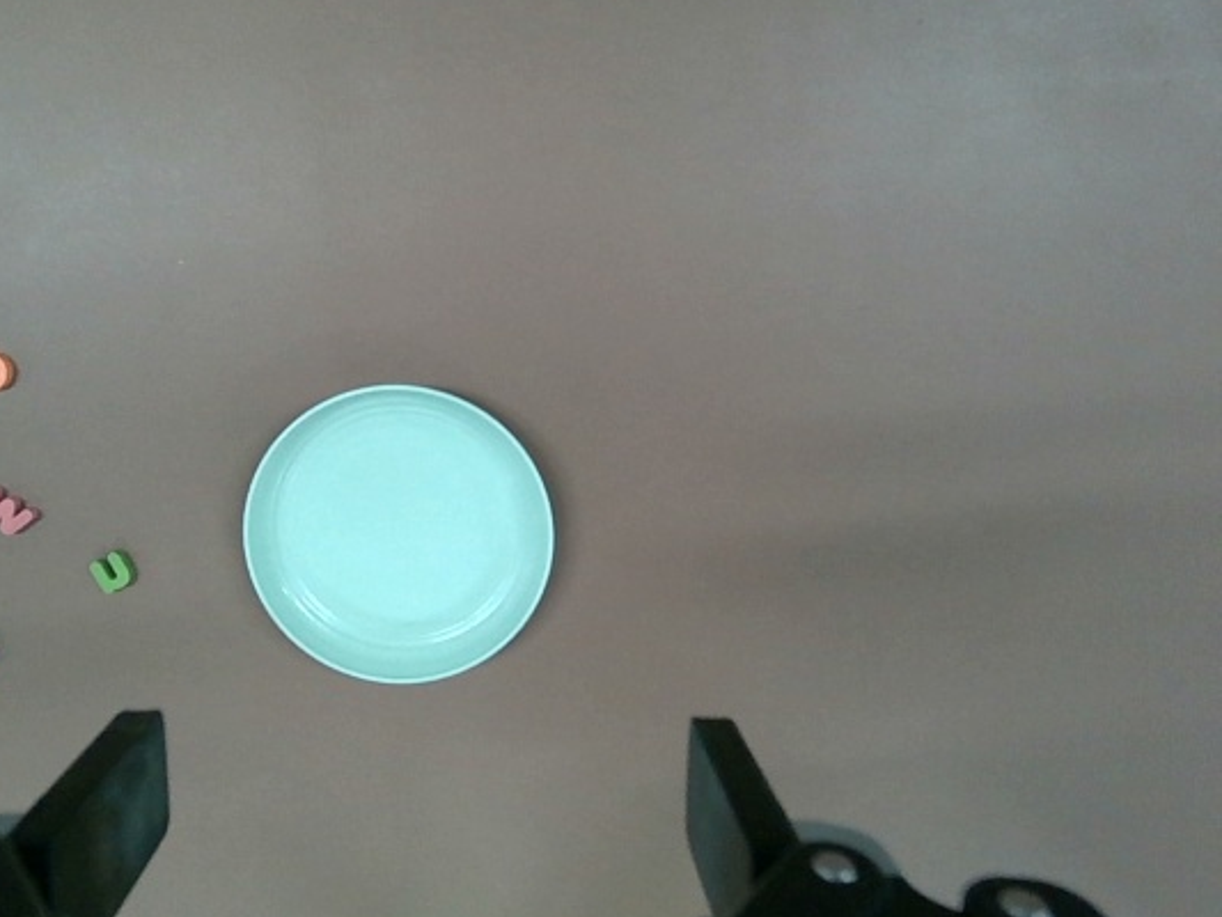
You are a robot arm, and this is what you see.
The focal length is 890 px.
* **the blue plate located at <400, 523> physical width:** 19.7 cm
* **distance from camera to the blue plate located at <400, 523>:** 58.8 cm
